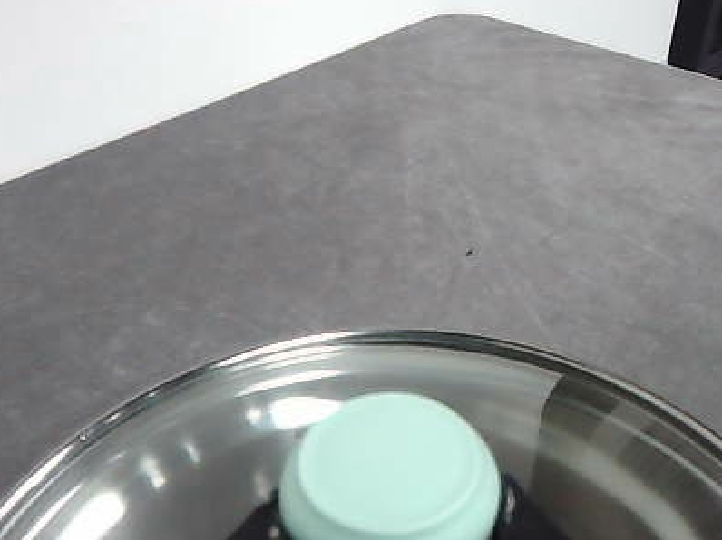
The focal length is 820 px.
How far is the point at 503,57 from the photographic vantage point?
2.552 ft

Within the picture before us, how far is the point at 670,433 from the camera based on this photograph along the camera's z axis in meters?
0.163

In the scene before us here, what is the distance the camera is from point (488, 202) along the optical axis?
56.1 centimetres

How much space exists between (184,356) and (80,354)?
53 mm

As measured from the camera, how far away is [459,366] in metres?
0.181

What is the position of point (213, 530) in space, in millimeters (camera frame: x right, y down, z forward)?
(-30, 53, 168)

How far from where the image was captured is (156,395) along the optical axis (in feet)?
0.570

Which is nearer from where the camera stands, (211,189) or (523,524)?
(523,524)

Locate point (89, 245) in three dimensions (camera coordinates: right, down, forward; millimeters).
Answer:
(-166, -15, 514)

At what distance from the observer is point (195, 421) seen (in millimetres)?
174

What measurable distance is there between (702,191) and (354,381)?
1.528 feet

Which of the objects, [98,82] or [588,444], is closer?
[588,444]

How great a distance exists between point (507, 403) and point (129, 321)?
0.319 m

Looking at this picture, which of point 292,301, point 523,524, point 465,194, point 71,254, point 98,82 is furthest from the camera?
point 98,82

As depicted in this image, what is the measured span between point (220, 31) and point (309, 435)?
610 mm

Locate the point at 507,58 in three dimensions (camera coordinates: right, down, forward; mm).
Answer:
(136, -196, 773)

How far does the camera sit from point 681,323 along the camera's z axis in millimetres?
451

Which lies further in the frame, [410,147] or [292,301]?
[410,147]

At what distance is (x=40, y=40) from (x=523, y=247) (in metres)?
0.344

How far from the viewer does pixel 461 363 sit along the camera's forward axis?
0.181 metres

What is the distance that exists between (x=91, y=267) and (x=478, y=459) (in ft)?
1.410

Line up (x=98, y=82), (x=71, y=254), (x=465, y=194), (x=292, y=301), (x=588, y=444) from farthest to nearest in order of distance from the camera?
(x=98, y=82) → (x=465, y=194) → (x=71, y=254) → (x=292, y=301) → (x=588, y=444)

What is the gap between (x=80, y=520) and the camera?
161 mm
